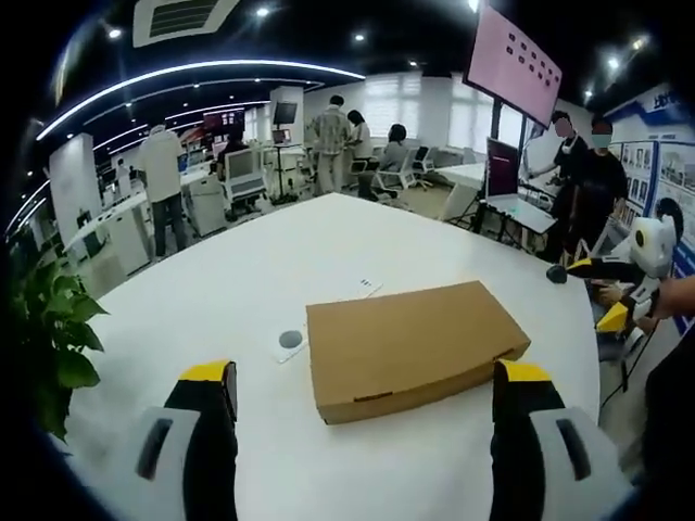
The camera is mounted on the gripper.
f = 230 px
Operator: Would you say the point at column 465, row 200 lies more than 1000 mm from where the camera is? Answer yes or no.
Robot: yes
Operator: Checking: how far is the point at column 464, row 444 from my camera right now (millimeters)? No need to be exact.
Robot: 212 mm
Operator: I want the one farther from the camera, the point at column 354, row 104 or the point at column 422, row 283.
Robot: the point at column 354, row 104
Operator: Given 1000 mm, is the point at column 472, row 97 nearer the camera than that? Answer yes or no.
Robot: no
